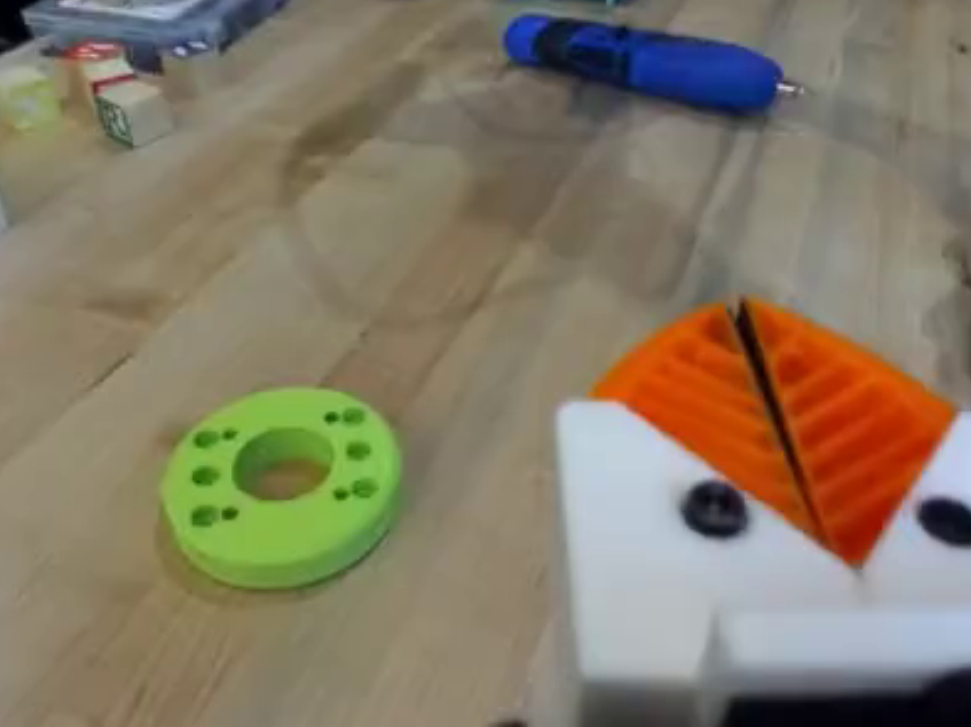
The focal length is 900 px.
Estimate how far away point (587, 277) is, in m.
0.477
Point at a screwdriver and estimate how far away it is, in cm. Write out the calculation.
Position in the image: (701, 72)
Opposite edges: (506, 33), (801, 92)
Apparent size = sqrt((801 - 506)^2 + (92 - 33)^2) = 301 px
Physical size: about 22.4 cm
Depth = focal length * physical size / apparent size = 900 * 22.4 / 301 = 67.0 cm
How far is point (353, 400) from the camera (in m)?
0.371
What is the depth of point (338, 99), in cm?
63.3
